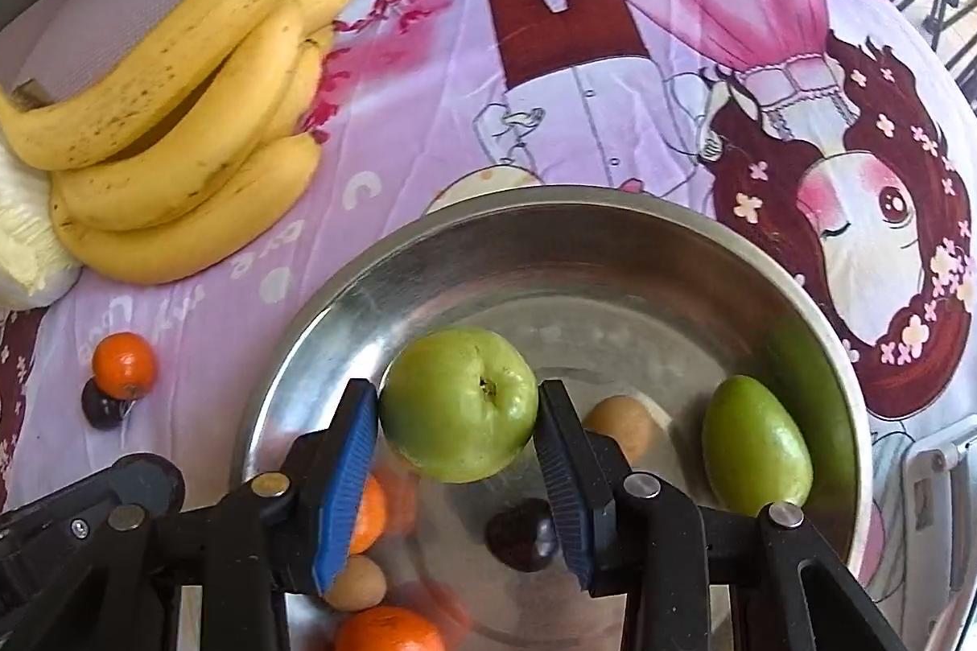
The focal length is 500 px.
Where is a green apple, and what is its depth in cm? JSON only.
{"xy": [457, 403], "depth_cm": 10.6}
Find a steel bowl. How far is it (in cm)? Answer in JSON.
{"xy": [359, 290], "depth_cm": 18.4}
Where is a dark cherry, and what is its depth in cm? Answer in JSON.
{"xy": [521, 536], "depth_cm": 14.9}
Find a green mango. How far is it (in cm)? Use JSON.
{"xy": [755, 447], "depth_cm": 13.0}
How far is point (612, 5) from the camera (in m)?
0.25
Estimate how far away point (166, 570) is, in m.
0.06
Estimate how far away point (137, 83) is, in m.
0.18
